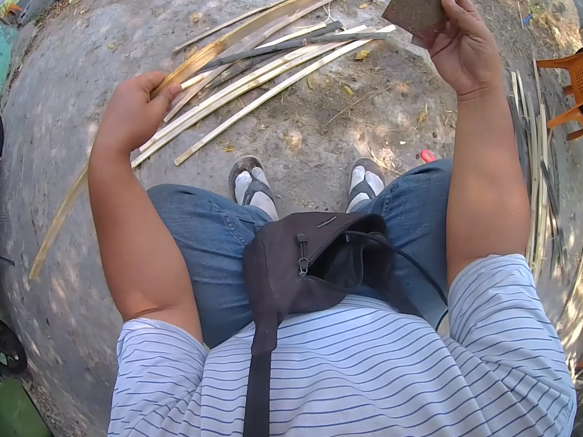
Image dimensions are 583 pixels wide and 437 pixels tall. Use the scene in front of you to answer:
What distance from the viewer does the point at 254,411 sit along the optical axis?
0.542 ft

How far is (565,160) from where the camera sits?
62.1 centimetres

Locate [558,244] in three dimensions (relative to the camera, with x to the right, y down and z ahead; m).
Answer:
(1.123, 0.130, 0.662)

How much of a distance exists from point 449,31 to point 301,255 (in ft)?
1.087

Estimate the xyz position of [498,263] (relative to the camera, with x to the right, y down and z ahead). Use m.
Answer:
(0.230, 0.054, 0.222)

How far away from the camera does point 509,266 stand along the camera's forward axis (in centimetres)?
21.0

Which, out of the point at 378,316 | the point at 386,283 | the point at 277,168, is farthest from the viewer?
the point at 277,168

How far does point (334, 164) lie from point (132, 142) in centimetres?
56.1

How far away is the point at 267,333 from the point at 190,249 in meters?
0.156

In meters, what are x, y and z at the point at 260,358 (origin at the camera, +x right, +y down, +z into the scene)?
(-0.031, 0.124, 0.208)

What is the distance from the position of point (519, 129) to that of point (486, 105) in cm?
75.7

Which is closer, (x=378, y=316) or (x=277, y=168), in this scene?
(x=378, y=316)

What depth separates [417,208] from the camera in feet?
1.084

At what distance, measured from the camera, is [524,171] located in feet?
2.151

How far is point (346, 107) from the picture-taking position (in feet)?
2.279

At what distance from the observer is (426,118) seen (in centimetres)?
68.4

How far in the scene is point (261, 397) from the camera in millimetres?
174

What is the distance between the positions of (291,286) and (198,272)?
135 mm

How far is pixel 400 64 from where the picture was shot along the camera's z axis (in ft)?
2.250

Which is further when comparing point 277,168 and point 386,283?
point 277,168

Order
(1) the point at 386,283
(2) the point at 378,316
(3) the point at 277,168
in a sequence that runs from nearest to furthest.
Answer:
(2) the point at 378,316
(1) the point at 386,283
(3) the point at 277,168

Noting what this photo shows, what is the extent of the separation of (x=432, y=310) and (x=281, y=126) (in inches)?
23.19
